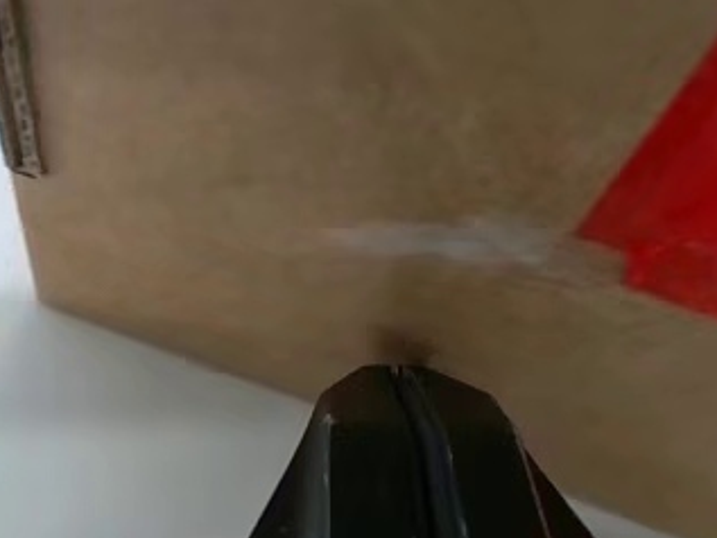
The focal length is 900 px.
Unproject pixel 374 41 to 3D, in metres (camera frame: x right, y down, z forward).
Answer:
(0.001, -0.016, 0.066)

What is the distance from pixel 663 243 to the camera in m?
0.07

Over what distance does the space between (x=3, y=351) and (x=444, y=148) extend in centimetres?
6.4

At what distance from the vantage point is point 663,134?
0.06 meters

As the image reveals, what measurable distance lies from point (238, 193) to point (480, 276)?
2.3 cm

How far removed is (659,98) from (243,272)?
44 millimetres

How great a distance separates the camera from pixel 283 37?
0.220 ft

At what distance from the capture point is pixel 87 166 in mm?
84

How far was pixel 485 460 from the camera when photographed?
0.222 feet

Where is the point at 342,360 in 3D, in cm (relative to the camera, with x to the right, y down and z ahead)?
(-0.2, 1.0, 9.7)

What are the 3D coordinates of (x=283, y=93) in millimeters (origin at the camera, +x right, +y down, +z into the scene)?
(-6, -13, 69)

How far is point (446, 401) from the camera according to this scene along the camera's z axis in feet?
0.24

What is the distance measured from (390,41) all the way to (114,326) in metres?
0.06

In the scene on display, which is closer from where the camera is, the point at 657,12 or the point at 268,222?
the point at 657,12

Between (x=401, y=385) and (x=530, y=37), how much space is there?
0.03 meters

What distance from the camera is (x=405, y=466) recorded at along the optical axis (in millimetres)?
67

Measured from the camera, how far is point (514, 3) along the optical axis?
62 mm

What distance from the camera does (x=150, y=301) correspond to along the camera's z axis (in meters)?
0.10

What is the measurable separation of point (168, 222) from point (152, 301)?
15 mm

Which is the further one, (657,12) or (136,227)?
(136,227)
